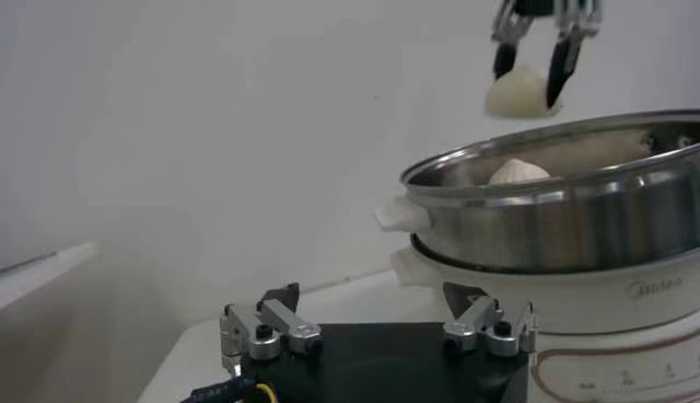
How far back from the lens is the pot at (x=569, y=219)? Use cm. About 24.3 cm.
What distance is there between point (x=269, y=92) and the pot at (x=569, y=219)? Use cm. ~51.2 cm
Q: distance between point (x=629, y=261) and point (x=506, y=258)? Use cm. Looks like 7.7 cm.
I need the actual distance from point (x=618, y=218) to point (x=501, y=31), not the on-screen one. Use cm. Best guess: 26.1 cm.
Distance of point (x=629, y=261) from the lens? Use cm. About 24.1 cm.
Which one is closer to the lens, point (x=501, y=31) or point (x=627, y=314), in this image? Point (x=627, y=314) is closest.
